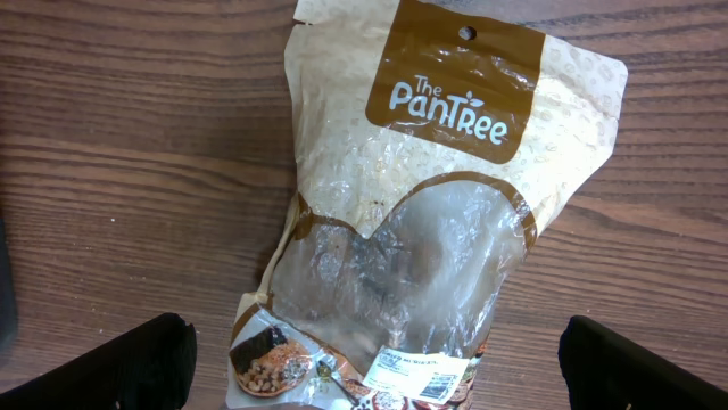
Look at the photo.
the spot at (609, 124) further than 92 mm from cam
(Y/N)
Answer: Y
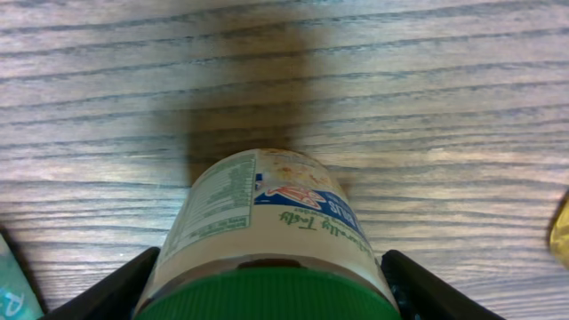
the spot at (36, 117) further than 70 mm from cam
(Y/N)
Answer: Y
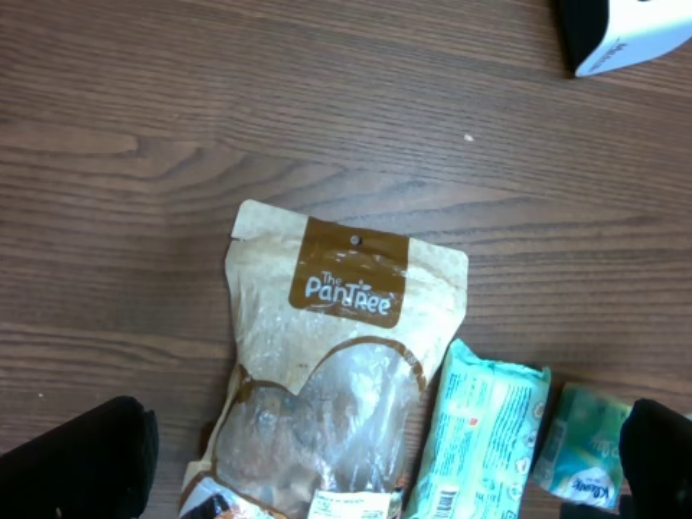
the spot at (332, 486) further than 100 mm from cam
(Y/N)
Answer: Y
